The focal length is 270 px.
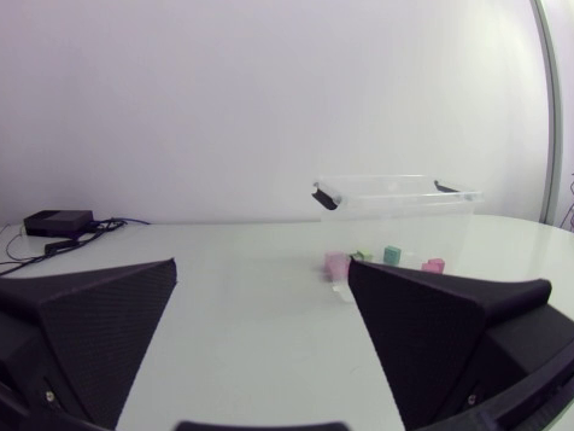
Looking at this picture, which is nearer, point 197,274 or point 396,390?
point 396,390

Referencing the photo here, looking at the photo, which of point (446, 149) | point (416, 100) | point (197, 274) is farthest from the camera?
point (446, 149)

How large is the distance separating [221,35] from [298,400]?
32.69 inches

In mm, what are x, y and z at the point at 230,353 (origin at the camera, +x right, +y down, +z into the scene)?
(-67, 175, 310)

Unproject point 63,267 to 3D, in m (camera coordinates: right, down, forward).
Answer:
(-0.489, 0.128, 0.449)

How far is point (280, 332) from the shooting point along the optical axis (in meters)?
0.352

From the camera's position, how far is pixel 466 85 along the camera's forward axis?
2.491 ft

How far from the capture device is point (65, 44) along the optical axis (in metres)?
0.547

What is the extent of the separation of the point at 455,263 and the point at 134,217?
865 mm

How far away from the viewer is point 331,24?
0.662 metres

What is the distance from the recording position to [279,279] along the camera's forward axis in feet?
1.623

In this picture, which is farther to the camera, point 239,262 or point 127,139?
point 127,139

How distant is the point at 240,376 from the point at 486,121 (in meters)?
1.124

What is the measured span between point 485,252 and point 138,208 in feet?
3.265

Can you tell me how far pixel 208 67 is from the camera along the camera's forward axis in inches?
26.04

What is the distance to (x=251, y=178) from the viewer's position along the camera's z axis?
77.4 centimetres

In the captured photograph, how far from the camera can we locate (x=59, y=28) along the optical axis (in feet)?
1.701
